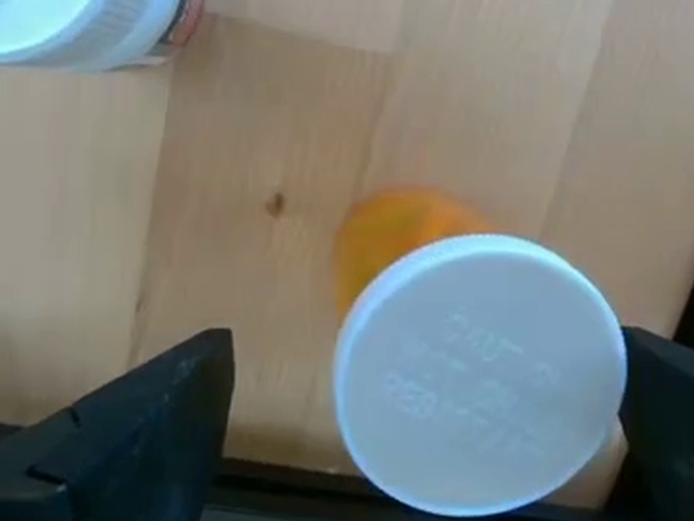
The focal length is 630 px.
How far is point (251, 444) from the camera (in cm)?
17.0
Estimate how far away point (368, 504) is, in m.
0.168
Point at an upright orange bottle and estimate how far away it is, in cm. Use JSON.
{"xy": [479, 395], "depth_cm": 9.2}
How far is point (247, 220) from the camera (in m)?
0.151
